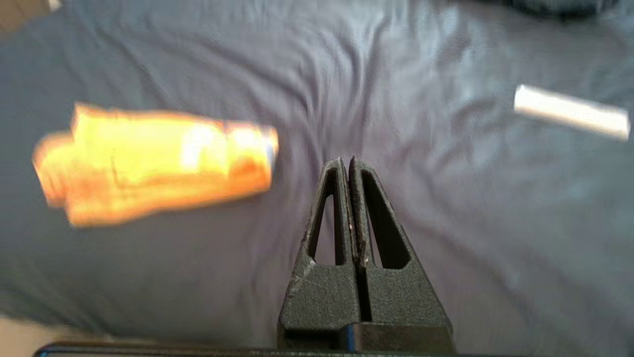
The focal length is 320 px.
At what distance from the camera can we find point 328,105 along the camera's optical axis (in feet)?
1.75

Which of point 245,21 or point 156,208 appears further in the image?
point 245,21

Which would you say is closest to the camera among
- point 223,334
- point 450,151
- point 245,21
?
point 223,334

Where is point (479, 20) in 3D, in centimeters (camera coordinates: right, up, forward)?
(36.6, 36.3, 71.5)

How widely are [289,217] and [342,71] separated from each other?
1.051 feet

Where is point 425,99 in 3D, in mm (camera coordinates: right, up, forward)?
(190, 143, 563)

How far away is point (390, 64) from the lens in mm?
614

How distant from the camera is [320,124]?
0.51m

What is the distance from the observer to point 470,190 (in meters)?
0.44

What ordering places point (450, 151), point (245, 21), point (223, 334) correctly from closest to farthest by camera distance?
point (223, 334)
point (450, 151)
point (245, 21)

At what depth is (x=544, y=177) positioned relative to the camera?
460 mm

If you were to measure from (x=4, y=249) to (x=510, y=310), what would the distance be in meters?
0.59

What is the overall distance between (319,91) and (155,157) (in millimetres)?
284

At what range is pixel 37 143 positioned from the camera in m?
0.45

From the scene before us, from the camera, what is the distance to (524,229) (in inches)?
16.16

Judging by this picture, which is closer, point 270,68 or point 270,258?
point 270,258

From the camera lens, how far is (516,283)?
0.37 metres

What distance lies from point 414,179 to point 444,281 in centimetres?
14.6

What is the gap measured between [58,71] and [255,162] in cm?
42.3

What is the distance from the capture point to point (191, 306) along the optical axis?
1.145 feet

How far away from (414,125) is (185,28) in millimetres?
497

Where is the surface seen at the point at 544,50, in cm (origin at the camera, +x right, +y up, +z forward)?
(46.8, 26.8, 65.1)

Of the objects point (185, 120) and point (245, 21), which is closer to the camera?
point (185, 120)
